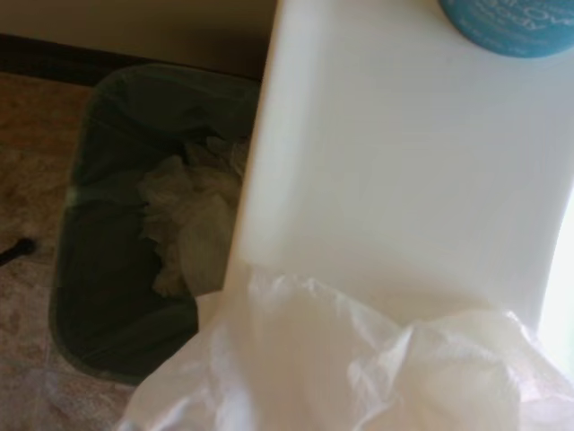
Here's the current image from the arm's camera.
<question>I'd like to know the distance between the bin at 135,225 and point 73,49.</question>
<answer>That's roughly 37.8 cm.</answer>
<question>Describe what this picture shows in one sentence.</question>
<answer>A white surface with crumpled white paper or tissue on it and part of a blue-green container at its edge, beside a dark bin on the floor holding crumpled waste.</answer>
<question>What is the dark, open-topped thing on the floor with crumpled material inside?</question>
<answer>A trash bin</answer>
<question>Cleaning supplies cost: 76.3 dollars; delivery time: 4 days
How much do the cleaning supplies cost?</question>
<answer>76.3 dollars</answer>
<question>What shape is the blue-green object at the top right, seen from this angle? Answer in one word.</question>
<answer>Round</answer>
